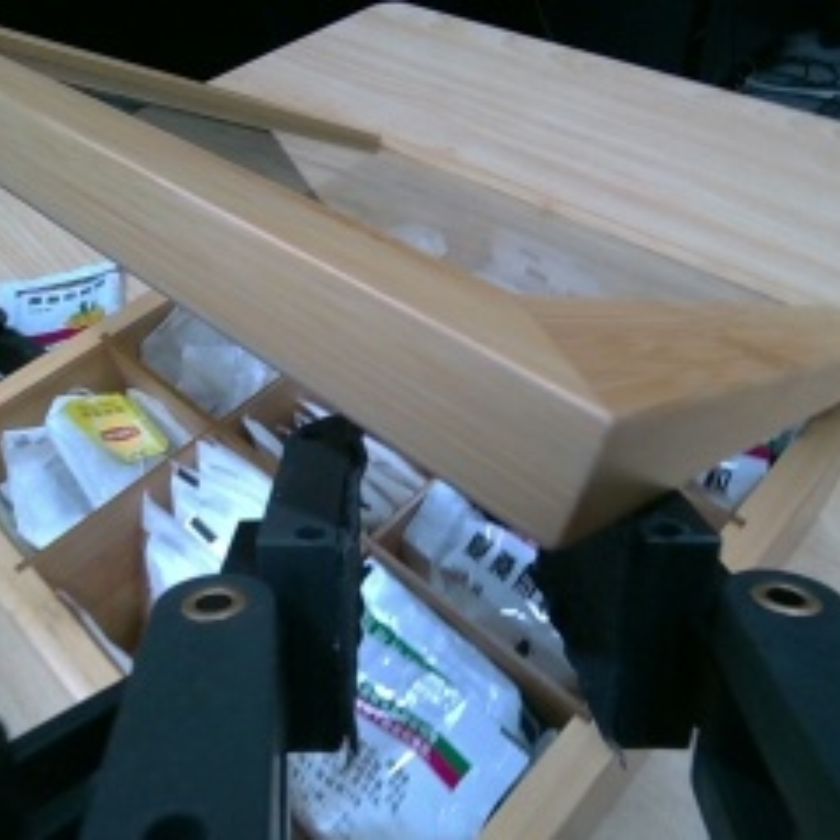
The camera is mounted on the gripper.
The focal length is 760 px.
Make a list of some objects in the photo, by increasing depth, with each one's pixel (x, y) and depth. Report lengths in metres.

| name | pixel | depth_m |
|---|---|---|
| white tea bag packet | [435, 757] | 0.176 |
| white tea bag packet | [477, 565] | 0.207 |
| white tea bag packet | [736, 477] | 0.214 |
| white tea bag packet | [173, 554] | 0.214 |
| white tea bag packet | [376, 509] | 0.218 |
| white tea bag packet | [250, 484] | 0.222 |
| white tea bag packet | [211, 509] | 0.224 |
| white tea bag packet | [260, 435] | 0.240 |
| white tea bag packet | [106, 442] | 0.253 |
| yellow tea bag packet | [110, 421] | 0.262 |
| white tea bag packet | [159, 411] | 0.269 |
| white tea bag packet | [190, 355] | 0.278 |

